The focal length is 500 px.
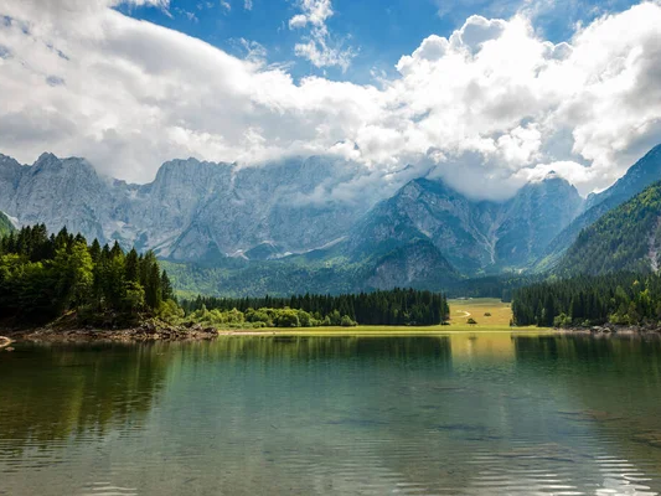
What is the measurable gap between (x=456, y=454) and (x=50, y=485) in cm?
1964

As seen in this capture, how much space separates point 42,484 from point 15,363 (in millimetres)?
56753

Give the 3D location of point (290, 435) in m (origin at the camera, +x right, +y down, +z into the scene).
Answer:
(-2.48, 11.84, 31.35)

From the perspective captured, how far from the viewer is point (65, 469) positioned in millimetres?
24025

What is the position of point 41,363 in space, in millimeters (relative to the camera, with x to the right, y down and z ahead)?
(-40334, 16272, 70033)

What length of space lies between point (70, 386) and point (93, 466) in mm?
30565

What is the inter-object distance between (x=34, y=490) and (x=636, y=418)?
37972mm

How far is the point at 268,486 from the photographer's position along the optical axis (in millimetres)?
21451

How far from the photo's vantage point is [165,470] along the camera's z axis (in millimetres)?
23981

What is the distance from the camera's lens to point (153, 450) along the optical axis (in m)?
27.6

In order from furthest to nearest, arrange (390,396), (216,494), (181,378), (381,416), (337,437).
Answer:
(181,378)
(390,396)
(381,416)
(337,437)
(216,494)

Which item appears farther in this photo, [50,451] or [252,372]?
[252,372]

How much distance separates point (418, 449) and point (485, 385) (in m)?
29.9

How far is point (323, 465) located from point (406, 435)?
8420mm

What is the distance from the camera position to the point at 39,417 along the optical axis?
118 feet

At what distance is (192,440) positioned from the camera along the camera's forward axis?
29.8 m

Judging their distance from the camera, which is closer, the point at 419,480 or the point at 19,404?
the point at 419,480

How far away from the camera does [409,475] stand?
76.5 feet

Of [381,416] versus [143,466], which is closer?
[143,466]

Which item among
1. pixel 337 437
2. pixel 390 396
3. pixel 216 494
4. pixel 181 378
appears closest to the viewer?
pixel 216 494

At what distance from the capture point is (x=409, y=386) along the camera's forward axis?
179 feet

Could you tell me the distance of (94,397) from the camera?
4477 cm

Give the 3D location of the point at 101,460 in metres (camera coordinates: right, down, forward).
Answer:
(-11.72, 10.90, 25.61)
